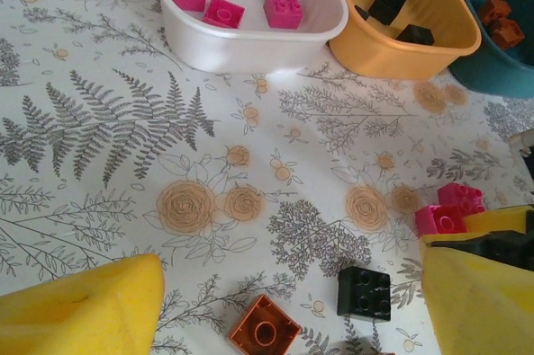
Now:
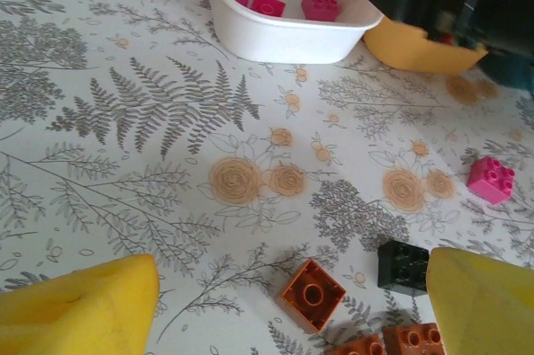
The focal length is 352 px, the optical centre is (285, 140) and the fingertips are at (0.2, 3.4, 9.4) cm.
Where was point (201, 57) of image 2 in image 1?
[151, 69]
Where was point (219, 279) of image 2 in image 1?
[165, 319]
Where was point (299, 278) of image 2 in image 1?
[252, 314]
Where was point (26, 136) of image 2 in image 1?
out of view
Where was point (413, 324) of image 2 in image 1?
[374, 353]
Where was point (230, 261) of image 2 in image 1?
[178, 298]
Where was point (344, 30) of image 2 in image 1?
[306, 40]
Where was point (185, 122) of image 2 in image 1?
[131, 143]
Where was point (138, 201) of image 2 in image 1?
[75, 236]
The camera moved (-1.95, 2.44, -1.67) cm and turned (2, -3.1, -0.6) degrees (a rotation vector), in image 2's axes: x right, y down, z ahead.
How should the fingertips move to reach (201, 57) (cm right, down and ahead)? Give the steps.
Match in image 1: (151, 69)
Lens distortion: small
With the camera's turn undone = (151, 69) rotated by (-2, 3.1, 0.6) degrees = (174, 82)
Disparity in x = 174 - 201 = -27 px
Pixels from centre = 174 - 285 = -111 px
Depth = (focal length · move right - pixels from centre · move ahead) / disparity = (352 · (-1.95) - (-111) · (-1.67)) / (-27) = (-686.4 - 185.37) / (-27) = -871.77 / (-27) = 32.3 cm
Right of the camera = (x - centre x) · depth / focal length = (201 - 285) · 32.3 / 352 = -7.7 cm
Down from the camera = (y - centre y) · depth / focal length = (57 - 140) · 32.3 / 352 = -7.6 cm
Offset = (right, down, depth) - fingertips = (-7.7, -7.6, 32.3) - (0.2, 3.4, 9.4) = (-7.9, -11.0, 22.9) cm
Is that point where the fingertips would close? no
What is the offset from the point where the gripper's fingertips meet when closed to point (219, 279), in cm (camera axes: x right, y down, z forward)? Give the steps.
Match in image 1: (165, 319)
Lens distortion: small
With the camera's turn undone = (165, 319) rotated by (-2, 3.1, 0.6) degrees = (182, 330)
Disparity in y = 330 - 279 = 51 px
Pixels from centre = 330 - 140 = 190 px
Depth = (focal length · move down - pixels from centre · move ahead) / disparity = (352 · 2.44 - 190 · (-1.67)) / 51 = (858.88 - (-317.3)) / 51 = 1176.18 / 51 = 23.1 cm
Right of the camera = (x - centre x) · depth / focal length = (219 - 285) · 23.1 / 352 = -4.3 cm
Down from the camera = (y - centre y) · depth / focal length = (279 - 140) · 23.1 / 352 = 9.1 cm
Offset = (right, down, depth) - fingertips = (-4.3, 9.1, 23.1) - (0.2, 3.4, 9.4) = (-4.5, 5.7, 13.7) cm
Is that point where the fingertips would close? no
